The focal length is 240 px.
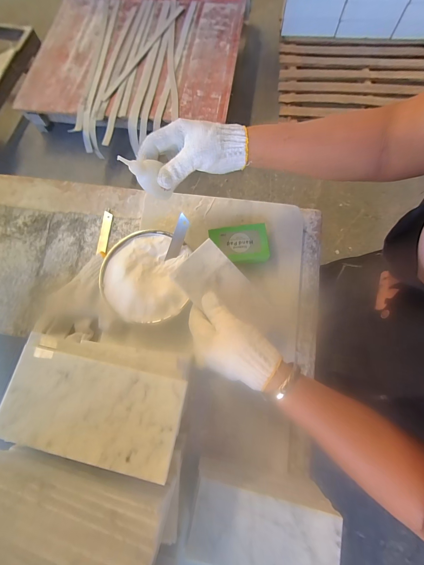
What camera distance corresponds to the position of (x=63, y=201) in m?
0.480

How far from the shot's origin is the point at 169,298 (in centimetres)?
35.6

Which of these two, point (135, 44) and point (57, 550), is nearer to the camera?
point (57, 550)

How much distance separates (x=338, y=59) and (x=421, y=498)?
2.133 metres

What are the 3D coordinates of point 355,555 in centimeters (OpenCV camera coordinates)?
(53.3, 101.4, 90.8)

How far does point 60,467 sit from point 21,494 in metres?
0.037

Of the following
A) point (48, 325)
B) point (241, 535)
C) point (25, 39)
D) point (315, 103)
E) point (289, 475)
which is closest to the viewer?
point (241, 535)

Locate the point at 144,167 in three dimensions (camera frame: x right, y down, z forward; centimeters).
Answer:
(-8.2, -14.0, 29.7)

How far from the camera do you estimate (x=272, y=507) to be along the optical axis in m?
0.263

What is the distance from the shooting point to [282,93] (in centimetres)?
147.0

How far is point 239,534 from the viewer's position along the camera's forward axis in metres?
0.258

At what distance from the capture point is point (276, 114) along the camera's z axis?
63.98 inches

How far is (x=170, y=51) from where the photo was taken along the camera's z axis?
151.5cm

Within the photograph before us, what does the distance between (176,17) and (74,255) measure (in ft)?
6.485

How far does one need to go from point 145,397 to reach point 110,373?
0.124ft

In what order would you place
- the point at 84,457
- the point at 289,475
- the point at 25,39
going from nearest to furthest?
1. the point at 84,457
2. the point at 289,475
3. the point at 25,39

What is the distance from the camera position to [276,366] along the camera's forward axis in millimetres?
266

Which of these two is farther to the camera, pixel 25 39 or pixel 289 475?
pixel 25 39

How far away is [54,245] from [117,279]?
7.49 inches

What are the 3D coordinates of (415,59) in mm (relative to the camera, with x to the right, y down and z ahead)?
(1194, -1312, 1440)

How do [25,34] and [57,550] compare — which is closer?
[57,550]

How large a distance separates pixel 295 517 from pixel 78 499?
0.220 m

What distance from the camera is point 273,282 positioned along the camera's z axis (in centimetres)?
40.2
